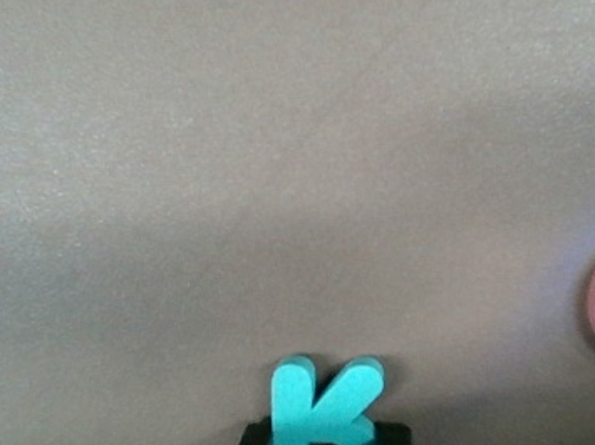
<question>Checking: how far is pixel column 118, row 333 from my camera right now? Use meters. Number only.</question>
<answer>0.161</answer>
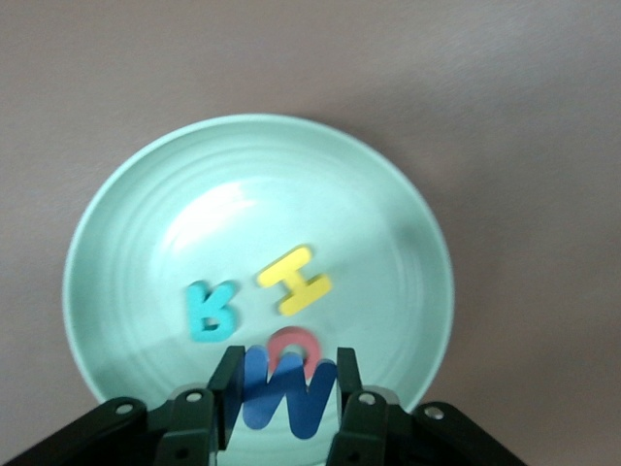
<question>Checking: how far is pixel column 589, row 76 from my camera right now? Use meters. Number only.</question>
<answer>0.206</answer>
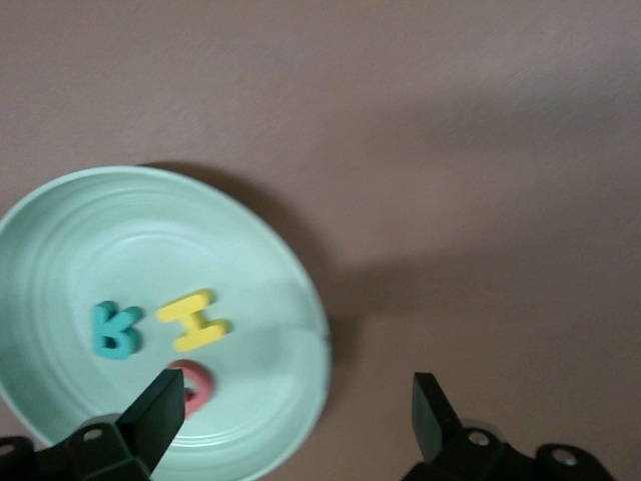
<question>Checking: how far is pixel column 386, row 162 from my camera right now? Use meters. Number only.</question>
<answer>0.201</answer>
